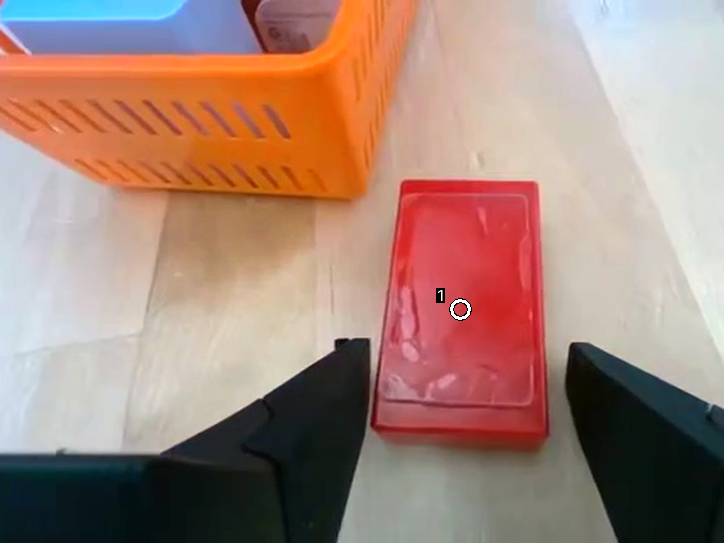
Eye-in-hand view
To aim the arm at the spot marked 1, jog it 2 mm left and 13 mm up.
